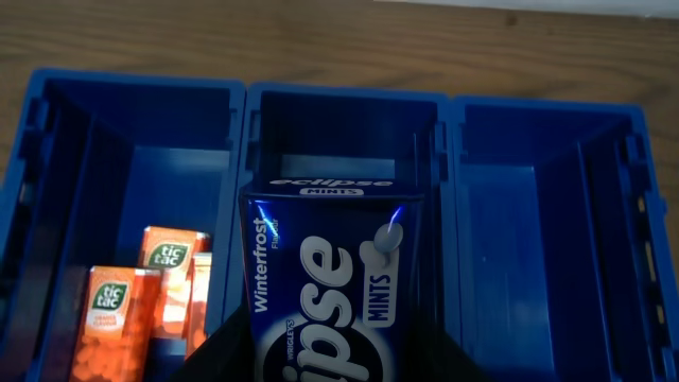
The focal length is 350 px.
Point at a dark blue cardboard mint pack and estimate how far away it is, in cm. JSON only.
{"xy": [334, 287], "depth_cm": 6.9}
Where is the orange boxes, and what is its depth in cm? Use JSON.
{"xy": [139, 287], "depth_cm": 18.3}
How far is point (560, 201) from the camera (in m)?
0.22
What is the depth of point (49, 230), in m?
0.16
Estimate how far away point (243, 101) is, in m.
0.16
